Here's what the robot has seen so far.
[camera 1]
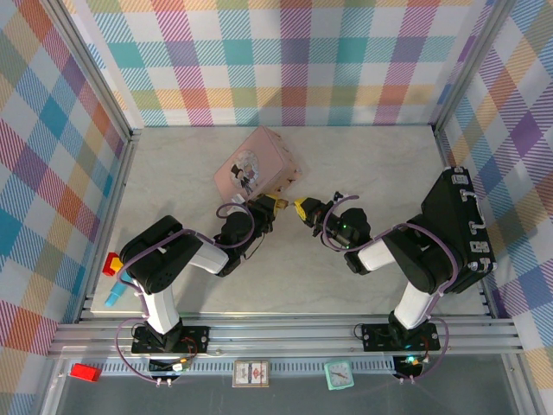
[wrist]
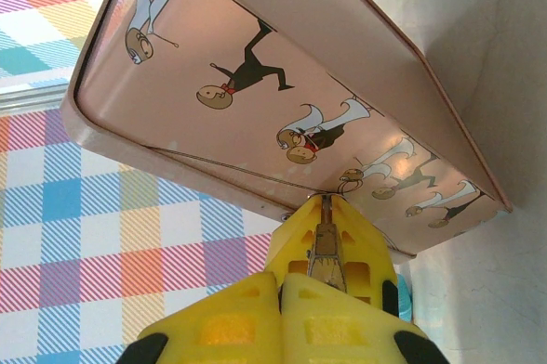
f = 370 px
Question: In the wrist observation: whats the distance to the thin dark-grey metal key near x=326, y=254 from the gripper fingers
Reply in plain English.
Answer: The gap between the jaw tips and the thin dark-grey metal key near x=326, y=254 is about 34 millimetres.

